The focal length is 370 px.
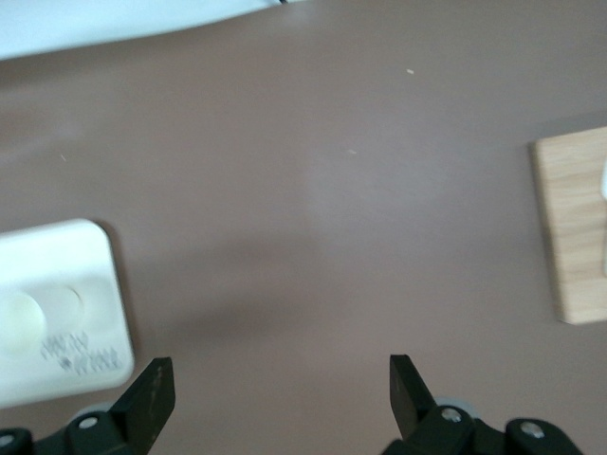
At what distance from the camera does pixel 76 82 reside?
0.477 metres

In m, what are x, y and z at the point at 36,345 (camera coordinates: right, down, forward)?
(-0.362, 0.157, 0.488)

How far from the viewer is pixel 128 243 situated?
48.4 cm

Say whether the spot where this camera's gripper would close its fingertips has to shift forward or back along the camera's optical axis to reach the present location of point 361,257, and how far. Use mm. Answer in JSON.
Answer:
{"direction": "forward", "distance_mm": 314}

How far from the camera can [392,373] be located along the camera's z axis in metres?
0.142

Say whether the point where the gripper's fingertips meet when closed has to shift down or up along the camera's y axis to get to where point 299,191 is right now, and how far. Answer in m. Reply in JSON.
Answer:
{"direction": "up", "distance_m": 0.108}

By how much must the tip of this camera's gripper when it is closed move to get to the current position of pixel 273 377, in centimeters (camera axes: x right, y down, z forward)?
(-3.2, 13.8, 32.3)

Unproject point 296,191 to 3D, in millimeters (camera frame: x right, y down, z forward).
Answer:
(-12, -49, 476)

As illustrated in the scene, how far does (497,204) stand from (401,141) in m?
0.148

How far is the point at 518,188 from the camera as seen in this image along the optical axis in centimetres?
47.0

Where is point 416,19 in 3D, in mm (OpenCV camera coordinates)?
(142, -268, 465)

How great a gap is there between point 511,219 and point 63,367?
0.625 metres

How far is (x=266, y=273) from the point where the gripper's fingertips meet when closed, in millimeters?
320

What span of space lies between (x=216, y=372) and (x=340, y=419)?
17.7 centimetres

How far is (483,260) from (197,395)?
0.418 m

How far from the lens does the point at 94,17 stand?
0.460 m

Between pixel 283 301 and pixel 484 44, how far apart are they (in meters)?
0.421

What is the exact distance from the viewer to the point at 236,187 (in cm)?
47.8

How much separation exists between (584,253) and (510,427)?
18.50 inches

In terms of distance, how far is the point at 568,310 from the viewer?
0.463 m

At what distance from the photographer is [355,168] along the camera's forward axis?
47.4 centimetres

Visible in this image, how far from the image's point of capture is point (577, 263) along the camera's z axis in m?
0.460
